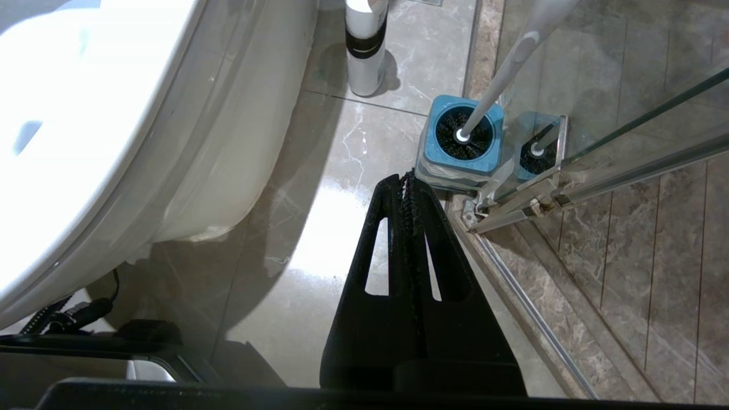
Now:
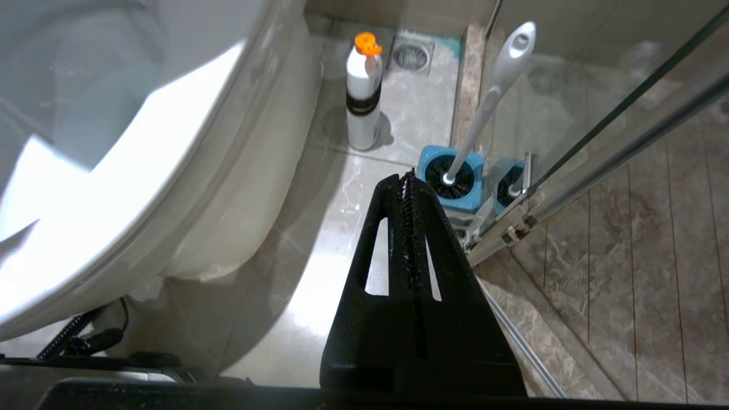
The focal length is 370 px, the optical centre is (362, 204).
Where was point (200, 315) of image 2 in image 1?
[195, 277]
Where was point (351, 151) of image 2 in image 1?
[352, 97]
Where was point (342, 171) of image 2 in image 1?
[341, 119]
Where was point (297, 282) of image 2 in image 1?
[296, 243]
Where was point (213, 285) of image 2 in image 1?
[207, 247]
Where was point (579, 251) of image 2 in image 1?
[600, 211]
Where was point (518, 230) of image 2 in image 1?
[543, 204]
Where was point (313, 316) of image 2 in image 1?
[313, 278]
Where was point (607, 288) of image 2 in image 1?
[626, 251]
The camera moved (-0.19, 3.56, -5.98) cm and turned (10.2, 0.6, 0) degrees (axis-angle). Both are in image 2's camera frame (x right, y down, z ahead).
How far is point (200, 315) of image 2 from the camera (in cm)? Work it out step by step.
Match in image 1: (195, 277)
Lens distortion: small
Without the rotation = (195, 277) rotated by (-10.2, -0.6, 0) degrees = (181, 349)
Disparity in y = 349 - 315 = 34 px
Pixels from centre = 349 - 204 = 145 px
Depth = (focal length · move down - pixels from centre · move ahead) / disparity = (370 · 3.56 - 145 · (-5.98)) / 34 = (1317.2 - (-867.1)) / 34 = 2184.3 / 34 = 64.2 cm
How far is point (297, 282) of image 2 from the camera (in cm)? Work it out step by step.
Match in image 1: (296, 243)
Lens distortion: small
Without the rotation = (296, 243) rotated by (-10.2, -0.6, 0) degrees = (290, 312)
Disparity in y = 312 - 282 = 30 px
Pixels from centre = 312 - 204 = 108 px
Depth = (focal length · move down - pixels from centre · move ahead) / disparity = (370 · 3.56 - 108 · (-5.98)) / 30 = (1317.2 - (-645.84)) / 30 = 1963.04 / 30 = 65.4 cm
